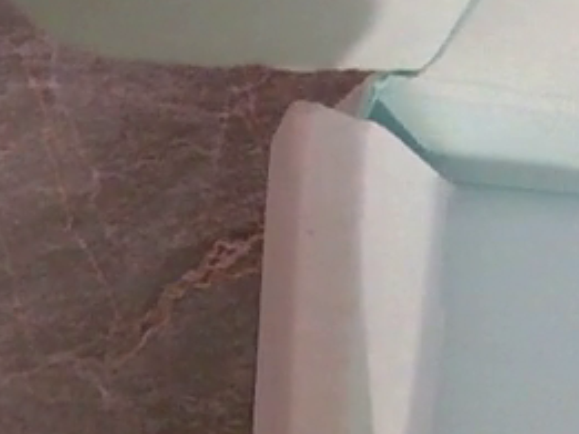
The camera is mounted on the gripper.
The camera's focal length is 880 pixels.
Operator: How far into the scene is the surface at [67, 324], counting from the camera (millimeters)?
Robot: 114 millimeters from the camera.
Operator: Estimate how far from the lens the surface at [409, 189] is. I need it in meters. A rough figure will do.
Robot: Roughly 0.11 meters from the viewpoint.
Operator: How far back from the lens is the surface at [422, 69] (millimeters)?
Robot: The depth is 115 millimeters.
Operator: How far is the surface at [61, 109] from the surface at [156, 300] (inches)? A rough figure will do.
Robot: Looks like 1 inch.
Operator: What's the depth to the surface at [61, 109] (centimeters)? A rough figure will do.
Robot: About 12 centimeters from the camera.
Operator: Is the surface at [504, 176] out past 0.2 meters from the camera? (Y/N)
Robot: N.
